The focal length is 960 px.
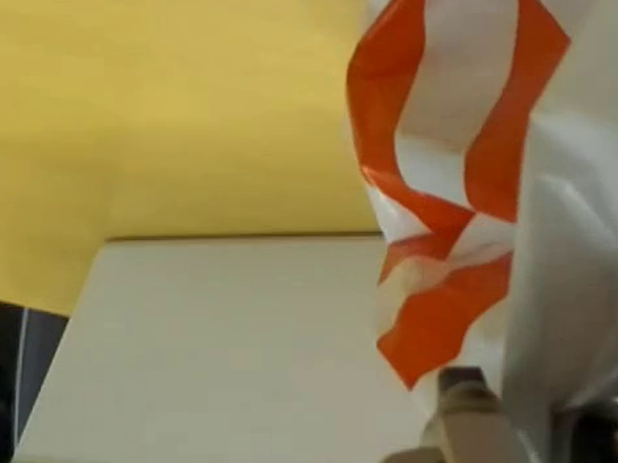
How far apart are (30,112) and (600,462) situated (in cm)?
41.9

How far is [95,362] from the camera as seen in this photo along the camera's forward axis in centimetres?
56.4

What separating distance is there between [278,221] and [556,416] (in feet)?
1.331

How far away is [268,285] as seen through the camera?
1.797ft

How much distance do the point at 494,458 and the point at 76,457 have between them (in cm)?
44.5

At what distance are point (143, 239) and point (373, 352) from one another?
0.190 metres

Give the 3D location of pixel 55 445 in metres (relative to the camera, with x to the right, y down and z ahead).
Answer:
(-0.142, 0.121, 0.538)

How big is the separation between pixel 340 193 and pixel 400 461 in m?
0.381

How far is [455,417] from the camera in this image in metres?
0.133

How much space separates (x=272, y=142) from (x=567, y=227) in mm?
345

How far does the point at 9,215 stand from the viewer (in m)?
0.630

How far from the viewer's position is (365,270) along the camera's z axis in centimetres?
52.8

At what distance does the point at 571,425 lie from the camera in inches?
5.95

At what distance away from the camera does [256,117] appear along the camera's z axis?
0.462 meters

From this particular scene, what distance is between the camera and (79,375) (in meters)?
0.563

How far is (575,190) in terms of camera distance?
0.142 meters

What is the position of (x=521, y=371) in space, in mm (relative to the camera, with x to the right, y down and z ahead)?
(34, 22, 150)

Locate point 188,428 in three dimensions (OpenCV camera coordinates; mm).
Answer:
(-64, 105, 510)
